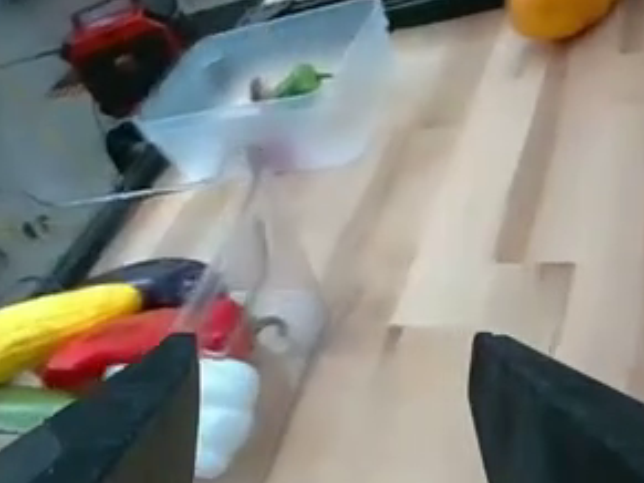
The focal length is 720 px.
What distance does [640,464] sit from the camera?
2.68 inches

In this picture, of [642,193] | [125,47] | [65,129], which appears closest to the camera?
[642,193]

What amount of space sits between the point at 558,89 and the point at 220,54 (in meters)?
0.305

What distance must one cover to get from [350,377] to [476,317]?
0.233ft

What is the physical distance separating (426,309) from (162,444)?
31.7 cm

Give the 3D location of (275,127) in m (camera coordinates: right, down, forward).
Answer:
(-0.034, -0.082, 0.514)

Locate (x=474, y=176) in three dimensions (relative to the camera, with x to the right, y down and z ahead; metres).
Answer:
(0.094, -0.040, 0.452)

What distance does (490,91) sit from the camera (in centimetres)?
51.3

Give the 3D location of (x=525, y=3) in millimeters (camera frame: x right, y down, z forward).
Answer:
(139, -164, 501)

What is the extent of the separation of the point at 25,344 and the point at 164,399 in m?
0.356

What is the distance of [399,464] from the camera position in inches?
12.84

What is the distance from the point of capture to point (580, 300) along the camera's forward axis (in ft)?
1.156

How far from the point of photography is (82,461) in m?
0.065

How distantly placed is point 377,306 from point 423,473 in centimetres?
10.9

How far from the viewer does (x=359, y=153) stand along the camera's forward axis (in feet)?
1.708

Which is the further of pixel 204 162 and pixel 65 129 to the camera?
pixel 65 129

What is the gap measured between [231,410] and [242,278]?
0.070m

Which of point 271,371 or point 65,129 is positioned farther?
point 65,129

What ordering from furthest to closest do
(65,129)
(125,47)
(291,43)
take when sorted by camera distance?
(65,129) → (125,47) → (291,43)

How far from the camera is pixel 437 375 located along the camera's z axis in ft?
1.161

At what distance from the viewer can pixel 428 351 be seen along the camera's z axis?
1.203 ft

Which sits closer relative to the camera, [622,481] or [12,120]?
[622,481]

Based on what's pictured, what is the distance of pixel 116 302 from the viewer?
1.351 ft
